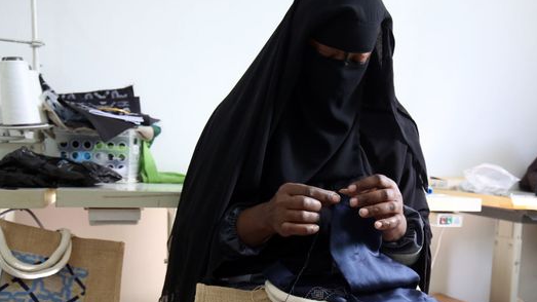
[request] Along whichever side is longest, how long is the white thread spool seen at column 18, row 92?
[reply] 0.22 m
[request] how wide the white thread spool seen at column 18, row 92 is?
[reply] 0.12 m
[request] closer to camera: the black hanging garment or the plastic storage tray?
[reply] the black hanging garment
